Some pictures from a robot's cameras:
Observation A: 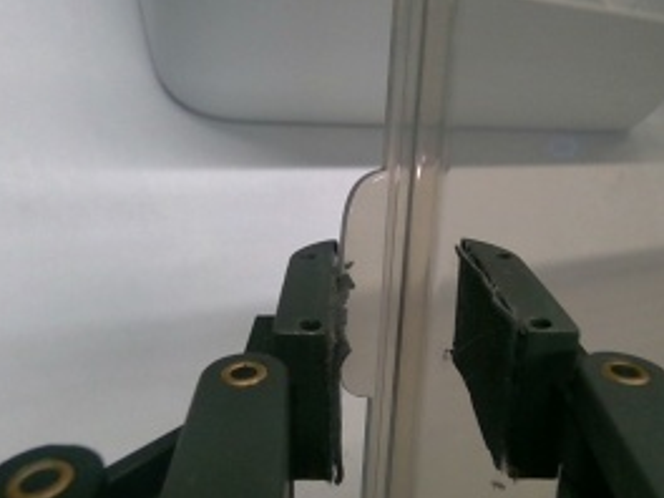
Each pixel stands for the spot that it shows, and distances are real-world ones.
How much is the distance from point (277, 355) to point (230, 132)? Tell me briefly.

0.170 metres or so.

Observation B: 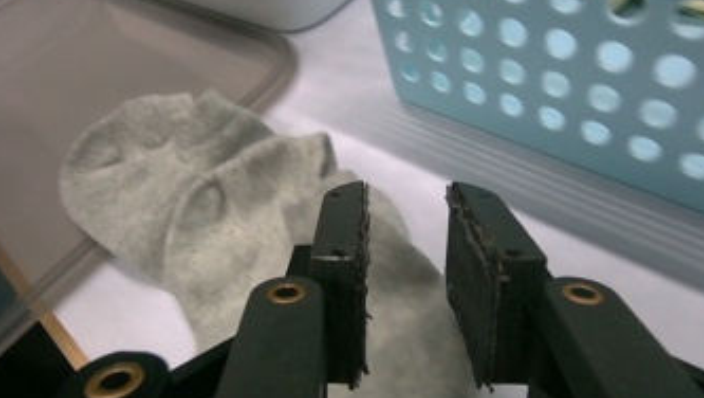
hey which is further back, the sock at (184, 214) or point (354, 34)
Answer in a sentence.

Point (354, 34) lies farther out.

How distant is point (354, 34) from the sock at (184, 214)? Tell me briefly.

Estimated: 0.136 metres.

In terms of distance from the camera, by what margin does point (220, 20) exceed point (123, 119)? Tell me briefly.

By about 0.074 metres.

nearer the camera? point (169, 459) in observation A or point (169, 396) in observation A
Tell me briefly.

Going with point (169, 459) in observation A.

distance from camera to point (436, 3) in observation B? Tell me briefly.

About 0.148 metres.

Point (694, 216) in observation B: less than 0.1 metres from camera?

no

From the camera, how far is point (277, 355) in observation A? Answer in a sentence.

It's roughly 0.076 metres from the lens.

